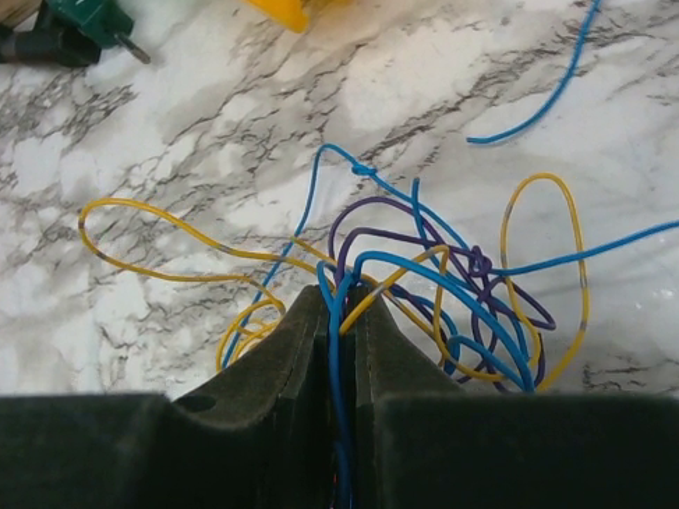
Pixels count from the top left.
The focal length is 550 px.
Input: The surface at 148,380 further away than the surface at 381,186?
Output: yes
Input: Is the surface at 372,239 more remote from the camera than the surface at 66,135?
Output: no
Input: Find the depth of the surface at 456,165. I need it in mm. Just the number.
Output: 207
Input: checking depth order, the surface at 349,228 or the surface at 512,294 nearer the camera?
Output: surface at 512,294
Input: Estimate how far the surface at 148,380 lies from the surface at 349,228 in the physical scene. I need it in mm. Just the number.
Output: 137
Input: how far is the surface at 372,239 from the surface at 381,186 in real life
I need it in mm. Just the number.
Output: 22
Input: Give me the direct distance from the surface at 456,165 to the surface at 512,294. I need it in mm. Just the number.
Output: 54
